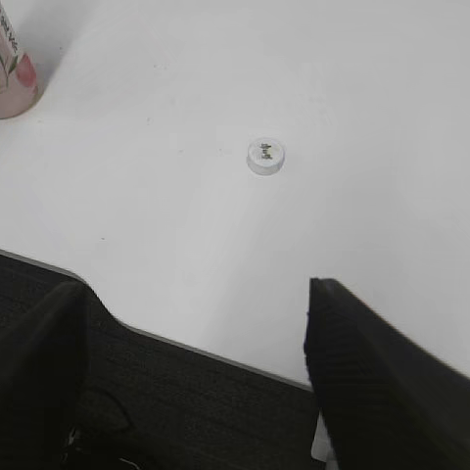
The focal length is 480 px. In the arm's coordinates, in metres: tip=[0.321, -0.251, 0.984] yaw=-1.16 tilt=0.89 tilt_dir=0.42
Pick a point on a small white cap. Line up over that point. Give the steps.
Small white cap: at (266, 154)
Going straight down, the gripper lands at: (195, 442)
Gap right in the picture ≈ 0.057 m
Gap up in the picture ≈ 0.184 m
Picture right, in the arm's axes = (cos(yaw), sin(yaw)) = (cos(-1.16), sin(-1.16)) = (0.399, -0.917)
Picture up, in the arm's axes = (-sin(yaw), cos(yaw)) = (0.917, 0.399)
Move = gap right · picture right + gap up · picture up = 0.057 · (0.399, -0.917) + 0.184 · (0.917, 0.399) = (0.191, 0.021) m
New position = tip + move = (0.321, -0.251) + (0.191, 0.021) = (0.512, -0.230) m
Distance to move = √(0.191² + 0.021²) = 0.192 m
Lined up to begin with (within 0.02 m)? 0.192 ≥ 0.02, so no
